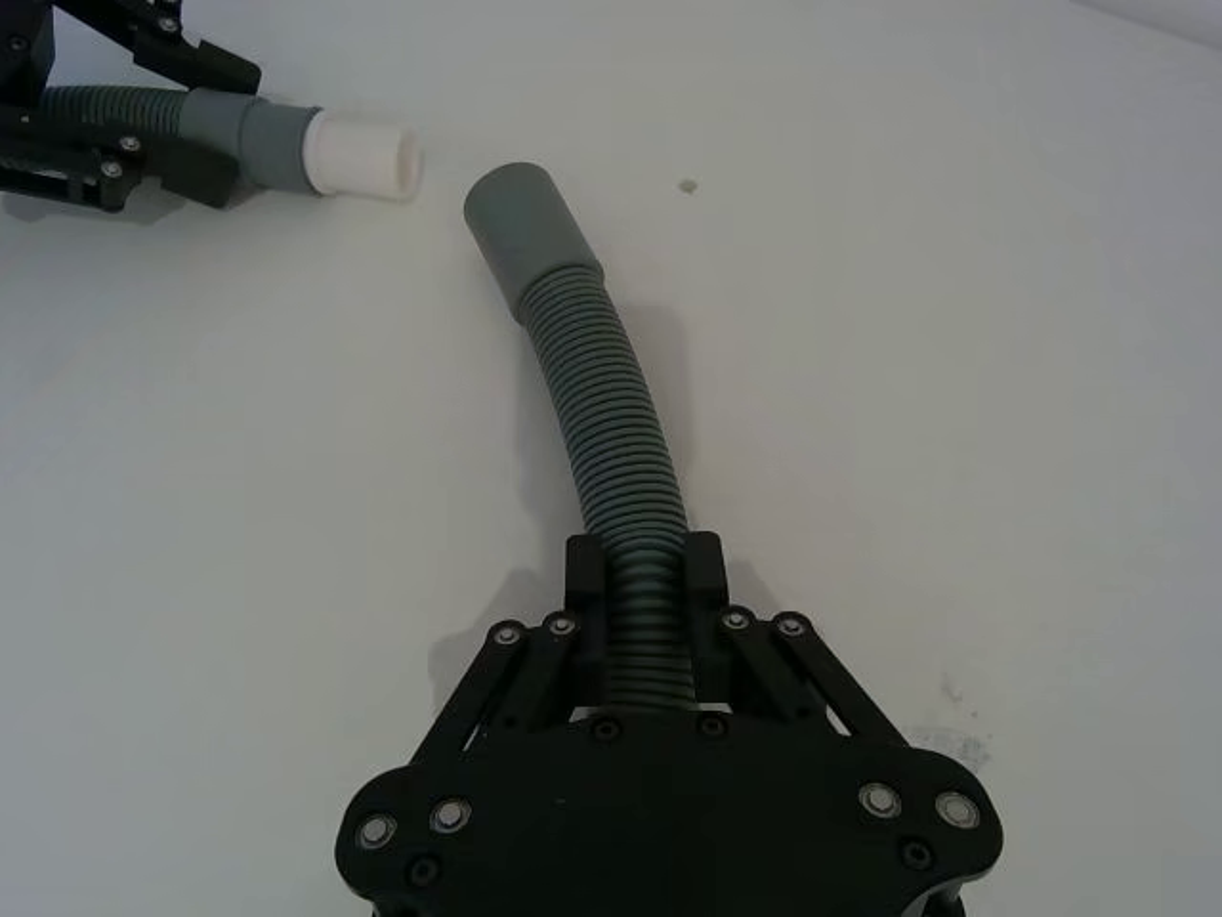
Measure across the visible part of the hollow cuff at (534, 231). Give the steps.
Physical size ≈ 2.5 cm
Edges: (485, 259), (569, 213)
Size in pixels = √((569 − 485)² + (259 − 213)²) = 96 px
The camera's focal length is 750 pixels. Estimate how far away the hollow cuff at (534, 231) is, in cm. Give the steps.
Distance = focal length × physical size ÷ size in pixels = 750 × 2.5 ÷ 96 = 19.5 cm
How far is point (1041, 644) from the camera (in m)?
0.172
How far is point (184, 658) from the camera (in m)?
0.175
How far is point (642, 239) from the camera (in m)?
0.219
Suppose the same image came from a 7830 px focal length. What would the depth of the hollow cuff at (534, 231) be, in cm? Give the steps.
Distance = focal length × physical size ÷ size in pixels = 7830 × 2.5 ÷ 96 = 203.9 cm
